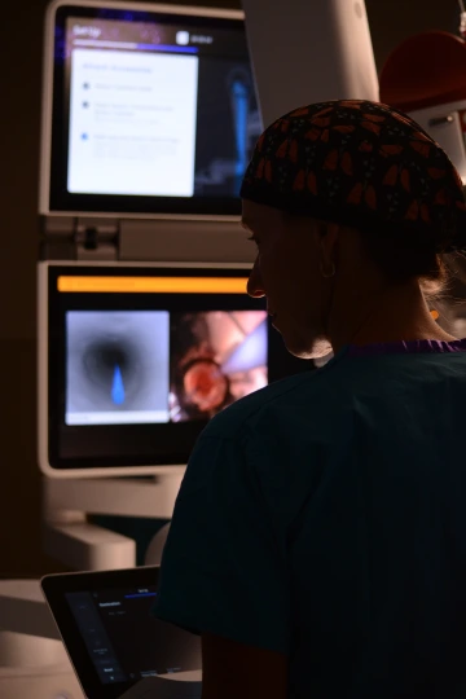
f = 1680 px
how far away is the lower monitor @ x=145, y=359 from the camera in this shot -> About 299.7 centimetres.
